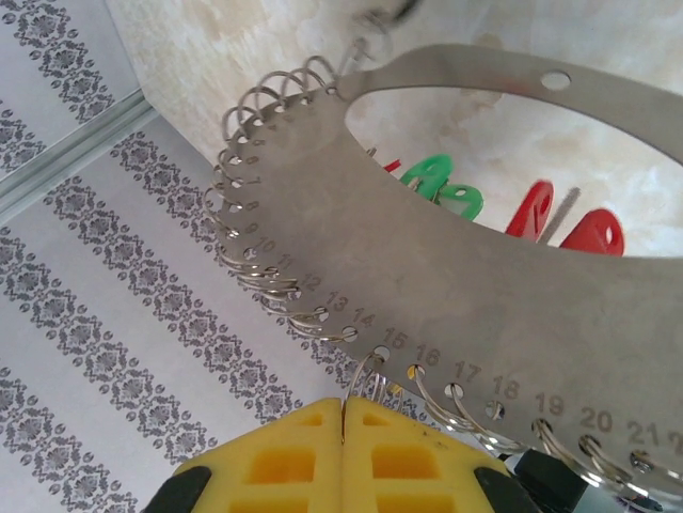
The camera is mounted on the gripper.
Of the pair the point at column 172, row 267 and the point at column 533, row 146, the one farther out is the point at column 172, row 267.
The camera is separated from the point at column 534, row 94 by 7.6 inches.
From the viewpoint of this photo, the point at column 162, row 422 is 26.0 inches away.
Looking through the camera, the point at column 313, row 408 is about 3.3 inches away.
